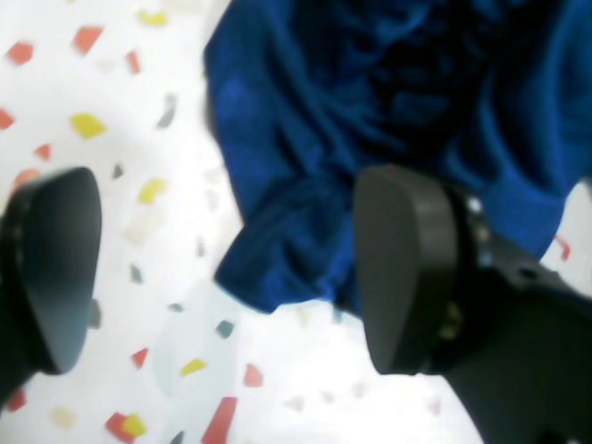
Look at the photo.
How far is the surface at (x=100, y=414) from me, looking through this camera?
About 16.0 centimetres

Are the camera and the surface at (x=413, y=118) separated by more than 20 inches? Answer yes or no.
No

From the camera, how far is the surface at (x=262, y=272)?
About 17.5 centimetres

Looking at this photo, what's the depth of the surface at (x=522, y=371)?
About 7.5 centimetres

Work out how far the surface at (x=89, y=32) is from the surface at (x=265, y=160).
About 8.2 centimetres

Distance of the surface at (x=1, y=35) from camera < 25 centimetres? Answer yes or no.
Yes

